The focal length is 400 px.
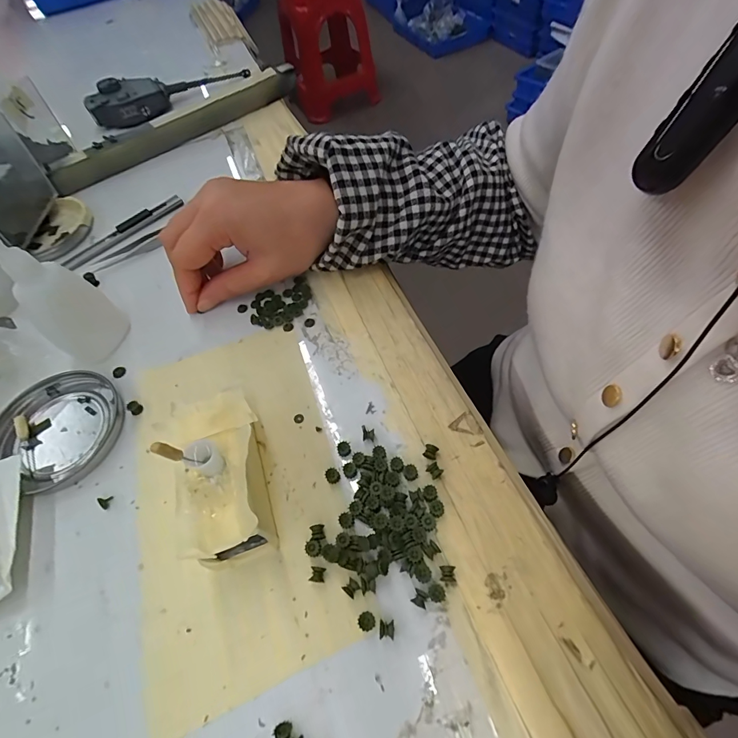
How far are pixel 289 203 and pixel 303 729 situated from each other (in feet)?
0.892

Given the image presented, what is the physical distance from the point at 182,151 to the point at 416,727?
51.7 cm

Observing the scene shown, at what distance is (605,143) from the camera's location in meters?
0.196

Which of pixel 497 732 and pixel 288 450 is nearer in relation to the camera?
pixel 497 732

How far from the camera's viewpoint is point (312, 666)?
0.177m

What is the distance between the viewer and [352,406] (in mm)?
244

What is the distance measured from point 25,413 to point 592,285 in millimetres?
348

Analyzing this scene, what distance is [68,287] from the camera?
256 millimetres

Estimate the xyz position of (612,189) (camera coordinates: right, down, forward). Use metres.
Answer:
(0.115, -0.085, 0.191)

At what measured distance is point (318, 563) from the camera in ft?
0.650

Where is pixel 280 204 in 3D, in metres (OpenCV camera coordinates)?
(-0.056, -0.103, 0.253)

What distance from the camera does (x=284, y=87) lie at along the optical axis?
0.456 metres

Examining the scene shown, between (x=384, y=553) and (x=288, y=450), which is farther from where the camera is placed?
(x=288, y=450)

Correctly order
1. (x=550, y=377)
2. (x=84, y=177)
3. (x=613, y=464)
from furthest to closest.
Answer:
(x=84, y=177) → (x=550, y=377) → (x=613, y=464)

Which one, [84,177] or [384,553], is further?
[84,177]

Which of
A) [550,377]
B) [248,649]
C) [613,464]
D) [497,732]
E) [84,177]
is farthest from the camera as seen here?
[84,177]

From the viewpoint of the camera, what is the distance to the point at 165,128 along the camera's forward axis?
1.347ft

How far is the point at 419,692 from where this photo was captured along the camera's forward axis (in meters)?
0.169

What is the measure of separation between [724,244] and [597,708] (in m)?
0.186

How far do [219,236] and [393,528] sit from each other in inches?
7.88

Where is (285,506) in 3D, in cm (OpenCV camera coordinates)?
(-4.5, 7.4, 21.6)

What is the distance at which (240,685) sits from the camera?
0.576ft

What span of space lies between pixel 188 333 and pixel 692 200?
294mm
